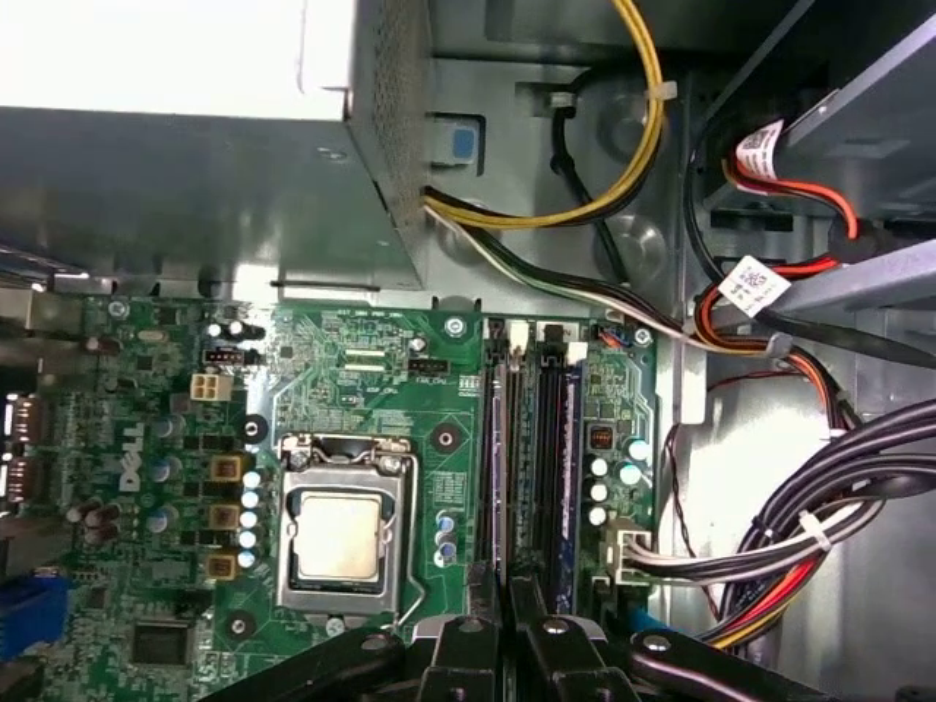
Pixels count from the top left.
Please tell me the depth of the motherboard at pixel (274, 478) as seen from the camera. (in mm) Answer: 221
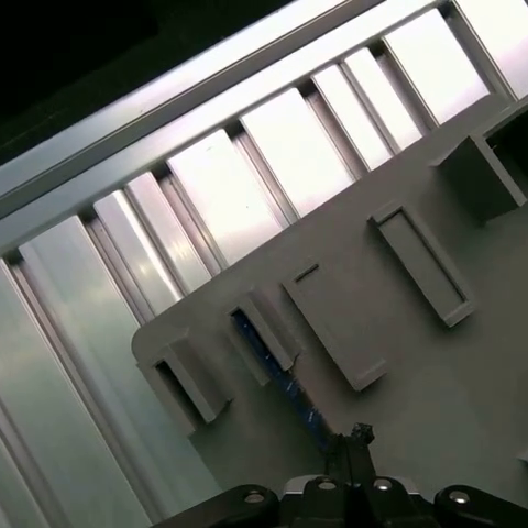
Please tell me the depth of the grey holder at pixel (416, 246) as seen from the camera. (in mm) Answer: 187
